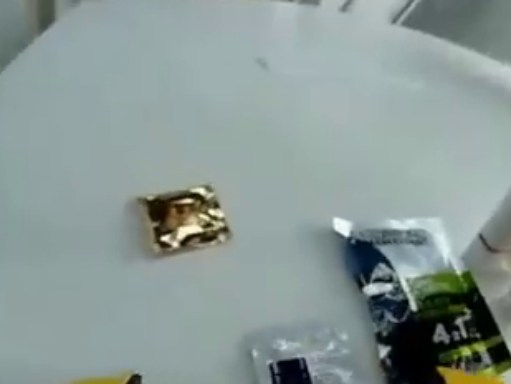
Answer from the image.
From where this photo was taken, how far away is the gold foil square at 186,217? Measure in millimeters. 265 millimeters
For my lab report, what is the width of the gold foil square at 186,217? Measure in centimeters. 6.0 centimeters
